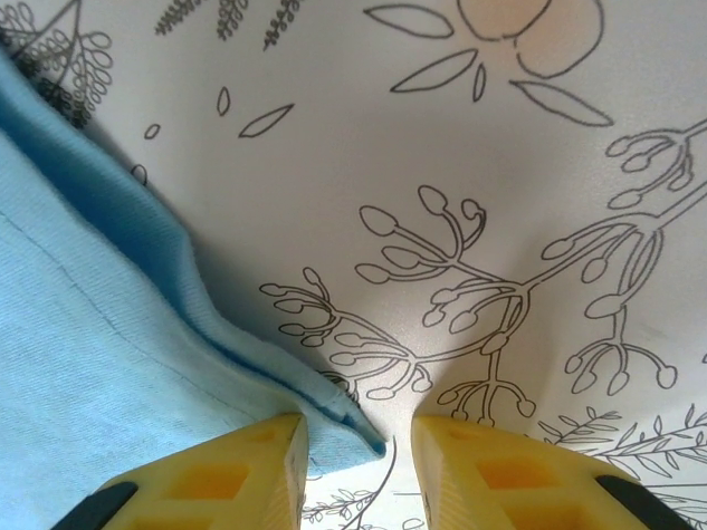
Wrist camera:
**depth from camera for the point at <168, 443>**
About 10.0 cm.

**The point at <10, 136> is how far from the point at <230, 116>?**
About 3.3 cm.

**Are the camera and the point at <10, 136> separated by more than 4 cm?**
Yes.

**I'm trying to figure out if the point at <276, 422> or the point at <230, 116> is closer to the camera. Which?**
The point at <230, 116>.

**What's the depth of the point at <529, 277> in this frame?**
About 6.7 cm.

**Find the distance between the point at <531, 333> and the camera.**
About 7.2 cm.

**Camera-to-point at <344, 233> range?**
About 6.8 cm.

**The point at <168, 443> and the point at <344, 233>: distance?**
About 7.0 cm.

